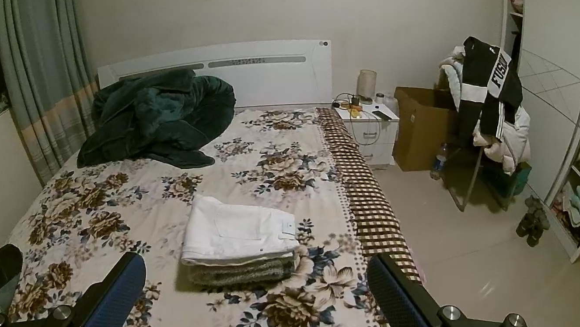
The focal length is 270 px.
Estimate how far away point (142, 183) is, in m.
1.17
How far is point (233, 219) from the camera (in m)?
0.77
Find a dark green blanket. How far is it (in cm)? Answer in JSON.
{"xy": [165, 115], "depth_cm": 134.0}
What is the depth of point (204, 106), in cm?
159.3
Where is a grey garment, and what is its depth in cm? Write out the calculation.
Pixel: (280, 268)
Opposite edges: (188, 278), (294, 266)
Size in pixels = √((294 - 188)² + (278 - 266)²) = 107 px
Real size ≈ 30.0 cm
Depth = focal length × real size / size in pixels = 270 × 30.0 / 107 = 75.7 cm
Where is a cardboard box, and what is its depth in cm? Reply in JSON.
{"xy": [426, 111], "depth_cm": 153.8}
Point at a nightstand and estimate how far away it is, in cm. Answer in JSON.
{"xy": [375, 141], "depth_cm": 175.7}
